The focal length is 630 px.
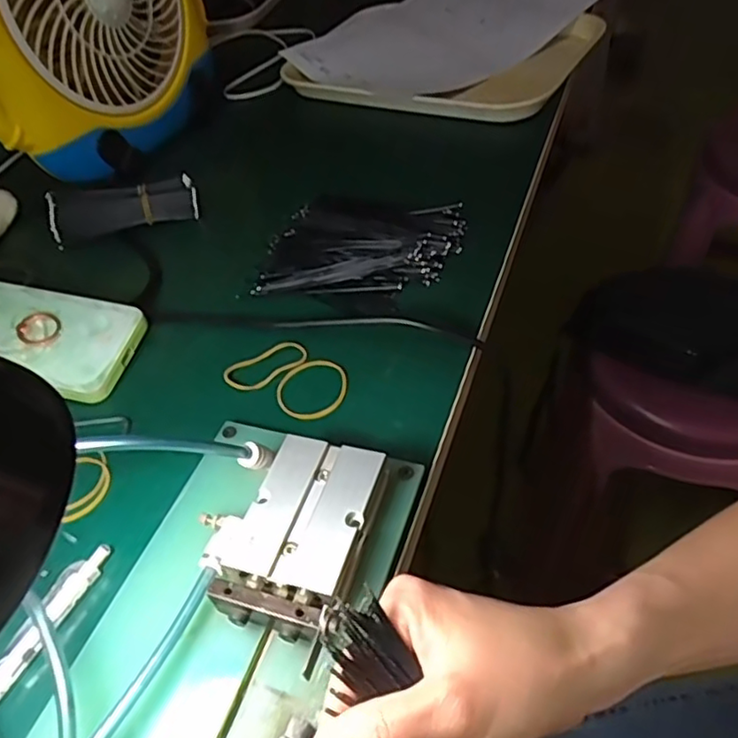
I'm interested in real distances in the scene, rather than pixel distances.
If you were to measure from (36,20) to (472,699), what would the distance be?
55.8 centimetres

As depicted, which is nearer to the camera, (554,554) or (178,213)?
(178,213)

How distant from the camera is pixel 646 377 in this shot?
72.0cm

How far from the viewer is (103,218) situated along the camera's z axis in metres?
0.535

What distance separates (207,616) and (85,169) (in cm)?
44.6

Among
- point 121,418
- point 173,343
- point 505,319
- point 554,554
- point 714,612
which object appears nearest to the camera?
point 714,612

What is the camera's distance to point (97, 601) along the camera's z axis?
0.307 metres

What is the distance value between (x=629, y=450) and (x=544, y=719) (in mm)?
548

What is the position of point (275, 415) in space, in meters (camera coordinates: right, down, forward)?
(-0.055, 0.028, 0.373)

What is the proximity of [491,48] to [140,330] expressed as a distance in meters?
0.539

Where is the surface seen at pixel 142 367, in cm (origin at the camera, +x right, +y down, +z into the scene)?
(-15.1, -0.1, 42.0)

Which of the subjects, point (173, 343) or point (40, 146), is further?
point (40, 146)

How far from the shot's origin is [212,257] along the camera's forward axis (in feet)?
1.603

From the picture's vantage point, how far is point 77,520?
0.340 metres

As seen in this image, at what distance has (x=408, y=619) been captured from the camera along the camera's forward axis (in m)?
0.241

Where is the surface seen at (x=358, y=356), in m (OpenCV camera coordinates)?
(-0.006, -0.008, 0.396)

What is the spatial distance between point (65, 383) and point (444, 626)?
0.287m

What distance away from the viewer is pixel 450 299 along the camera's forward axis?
0.428m

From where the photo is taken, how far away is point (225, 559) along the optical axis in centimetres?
28.4

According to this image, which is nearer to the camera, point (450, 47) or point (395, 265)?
point (395, 265)

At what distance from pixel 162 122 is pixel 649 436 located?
605 millimetres

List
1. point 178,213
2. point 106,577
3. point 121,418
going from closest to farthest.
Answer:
point 106,577, point 121,418, point 178,213

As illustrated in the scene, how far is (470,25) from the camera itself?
71.5cm
